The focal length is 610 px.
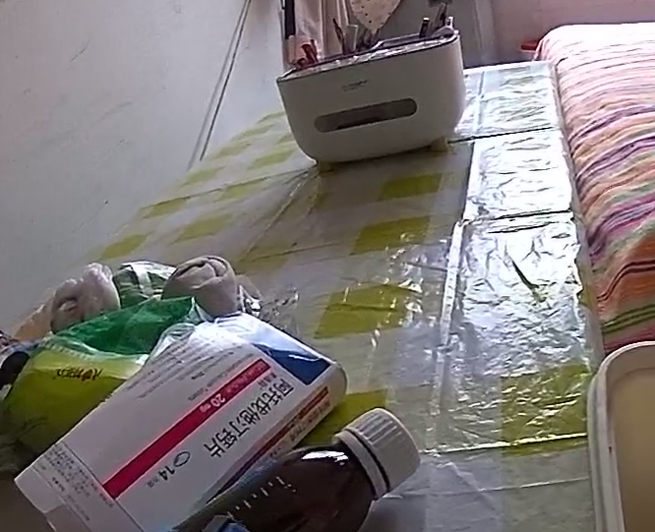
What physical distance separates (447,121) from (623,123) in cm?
19.3

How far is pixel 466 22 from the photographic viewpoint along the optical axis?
215.2 cm

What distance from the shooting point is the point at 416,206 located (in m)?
0.523

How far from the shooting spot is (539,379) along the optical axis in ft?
0.893

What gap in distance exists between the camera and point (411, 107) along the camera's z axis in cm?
63.9

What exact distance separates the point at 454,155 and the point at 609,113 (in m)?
0.208

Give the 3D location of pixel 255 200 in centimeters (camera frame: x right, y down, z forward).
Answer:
(-8.4, -7.5, 68.8)

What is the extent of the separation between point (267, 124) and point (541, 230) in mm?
809

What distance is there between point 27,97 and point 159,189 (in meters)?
0.392

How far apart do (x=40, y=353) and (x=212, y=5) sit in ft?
4.434

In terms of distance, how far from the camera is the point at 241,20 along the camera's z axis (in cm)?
161.6

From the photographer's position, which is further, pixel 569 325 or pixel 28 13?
pixel 28 13

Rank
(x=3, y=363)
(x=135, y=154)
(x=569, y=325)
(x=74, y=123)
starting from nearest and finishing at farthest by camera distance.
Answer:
(x=569, y=325), (x=3, y=363), (x=74, y=123), (x=135, y=154)

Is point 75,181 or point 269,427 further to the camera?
point 75,181

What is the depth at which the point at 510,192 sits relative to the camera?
19.67 inches

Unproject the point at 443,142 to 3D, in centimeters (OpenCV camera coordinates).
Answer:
(12.5, -14.1, 66.8)

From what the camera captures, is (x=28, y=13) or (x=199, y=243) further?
(x=28, y=13)

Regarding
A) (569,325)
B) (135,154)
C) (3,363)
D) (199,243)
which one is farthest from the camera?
(135,154)

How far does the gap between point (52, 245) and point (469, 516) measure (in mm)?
909

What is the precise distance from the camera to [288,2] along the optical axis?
6.059 ft

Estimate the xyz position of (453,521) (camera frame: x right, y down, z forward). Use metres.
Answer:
(0.045, 0.097, 0.213)

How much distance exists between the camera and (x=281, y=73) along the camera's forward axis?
184.5cm

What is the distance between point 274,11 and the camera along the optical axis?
182.9 cm
